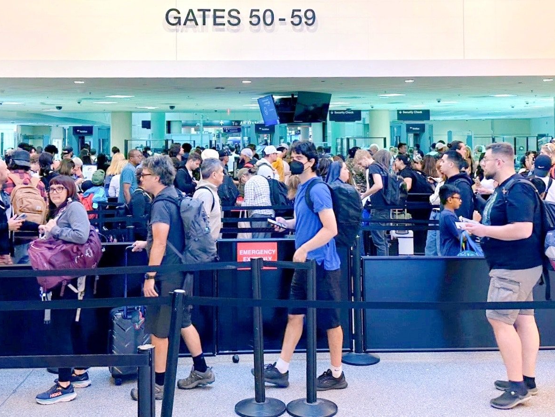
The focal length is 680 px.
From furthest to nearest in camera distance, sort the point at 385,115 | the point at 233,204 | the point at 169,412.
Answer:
the point at 385,115 > the point at 233,204 > the point at 169,412

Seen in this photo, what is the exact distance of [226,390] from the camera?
5.58 m

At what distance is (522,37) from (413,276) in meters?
12.8

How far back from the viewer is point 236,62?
54.3 feet

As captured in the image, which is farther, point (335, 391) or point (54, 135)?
point (54, 135)

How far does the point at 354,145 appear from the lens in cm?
3065

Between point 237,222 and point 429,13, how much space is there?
918 centimetres

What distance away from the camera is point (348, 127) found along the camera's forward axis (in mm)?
40432

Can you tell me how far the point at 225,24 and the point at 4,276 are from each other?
13038 mm

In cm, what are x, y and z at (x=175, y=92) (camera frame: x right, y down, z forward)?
(-326, -371, 2171)

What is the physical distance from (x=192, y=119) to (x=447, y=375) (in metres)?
34.3

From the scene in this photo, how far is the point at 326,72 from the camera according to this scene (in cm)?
1686

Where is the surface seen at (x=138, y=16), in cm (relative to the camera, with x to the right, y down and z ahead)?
(-342, -473, 1674)

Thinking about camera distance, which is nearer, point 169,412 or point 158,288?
point 169,412

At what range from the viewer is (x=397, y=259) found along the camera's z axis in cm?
641

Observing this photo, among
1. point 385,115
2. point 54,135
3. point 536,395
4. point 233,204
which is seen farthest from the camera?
point 54,135

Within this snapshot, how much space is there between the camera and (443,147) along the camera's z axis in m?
15.9

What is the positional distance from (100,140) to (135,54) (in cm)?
3196

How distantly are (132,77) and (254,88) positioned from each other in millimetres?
4863

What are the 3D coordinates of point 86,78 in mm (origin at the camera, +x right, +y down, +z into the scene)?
(-4769, -3240, 16897)

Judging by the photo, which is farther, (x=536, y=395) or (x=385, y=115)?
(x=385, y=115)

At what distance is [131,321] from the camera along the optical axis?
5697 millimetres

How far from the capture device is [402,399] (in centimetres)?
536
